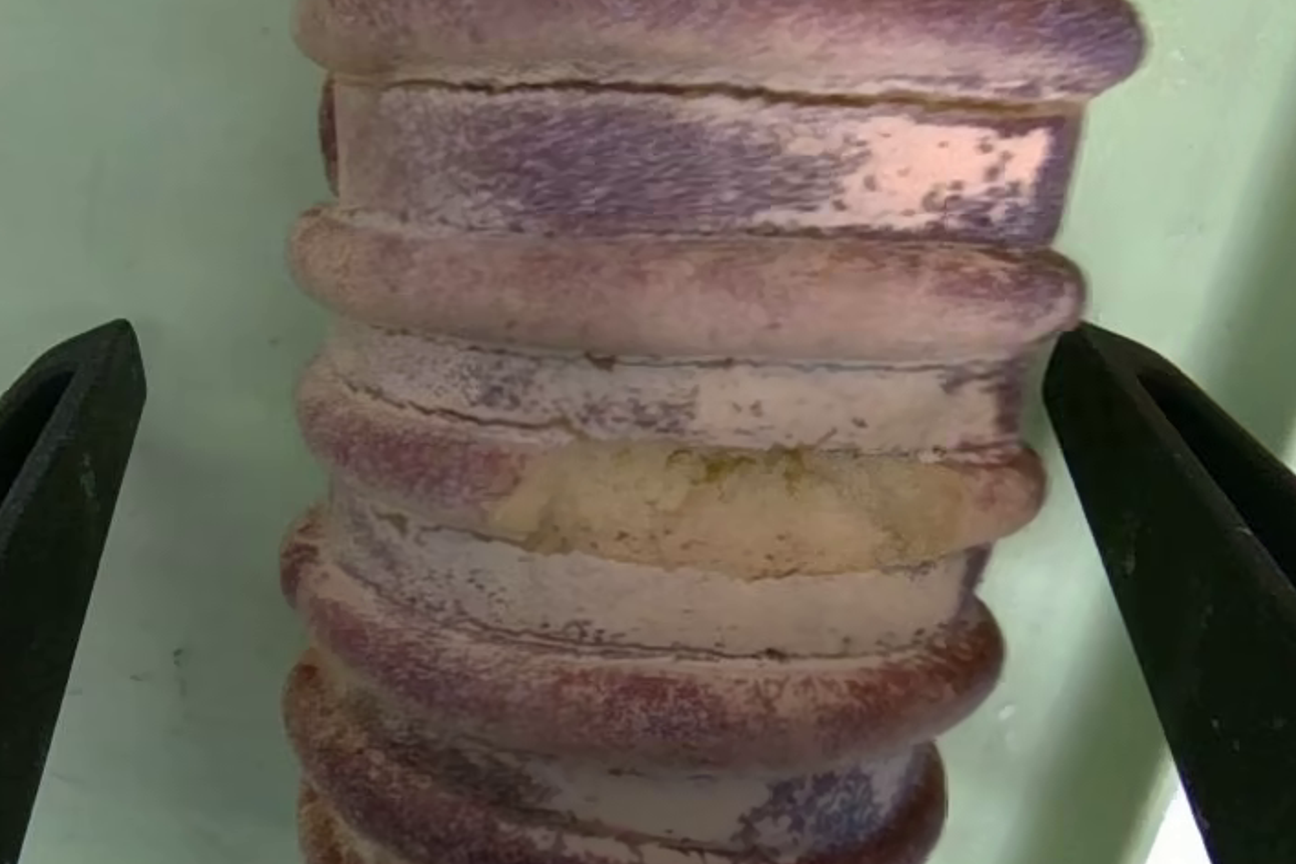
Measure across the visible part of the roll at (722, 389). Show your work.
Physical span ≈ 6.2 cm
Opposite edges: (306, 372), (1038, 402)
Span in the image = √((1038 − 306)² + (402 − 372)²) = 733 px
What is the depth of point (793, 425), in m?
0.088
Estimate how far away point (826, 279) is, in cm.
8.5
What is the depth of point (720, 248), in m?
0.084
